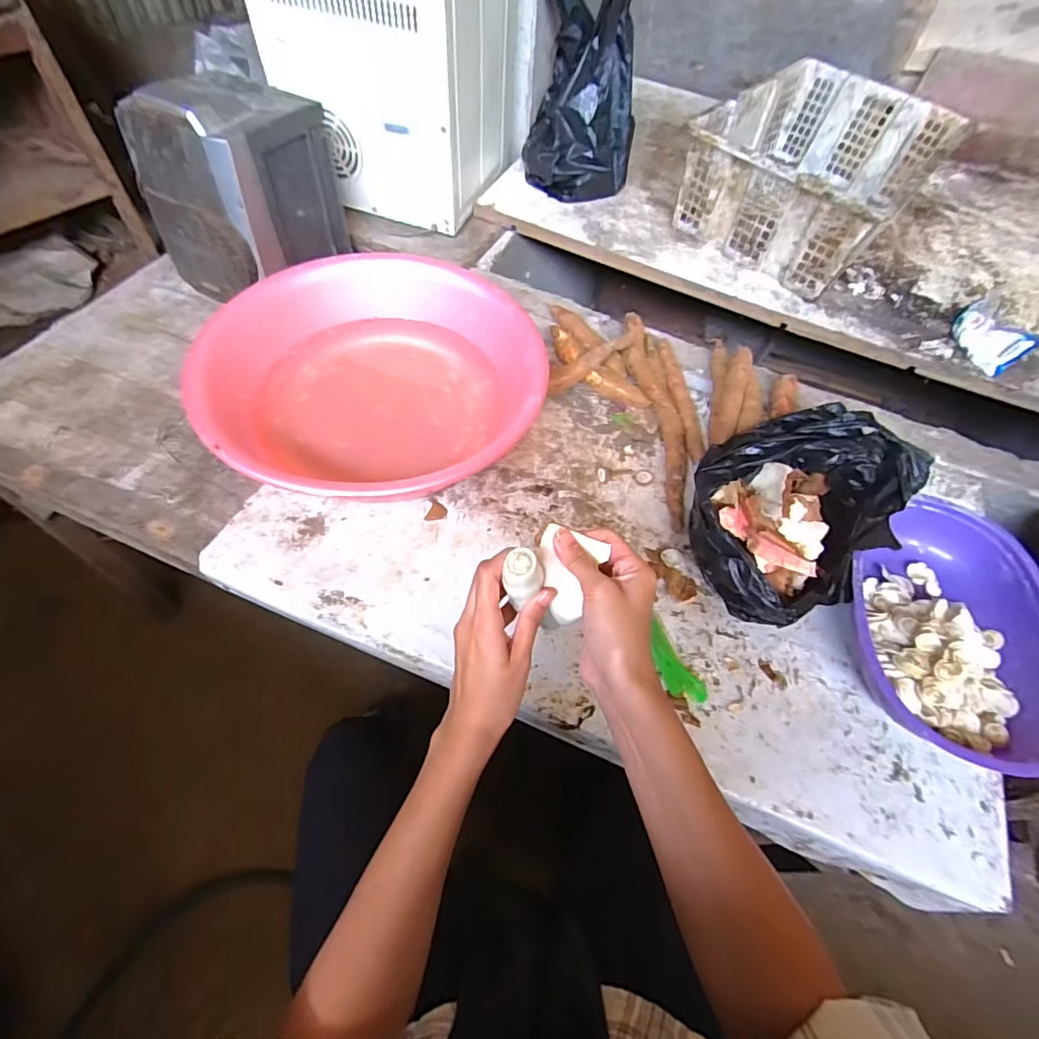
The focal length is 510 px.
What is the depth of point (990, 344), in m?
0.78
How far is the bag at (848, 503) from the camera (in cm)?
61.0
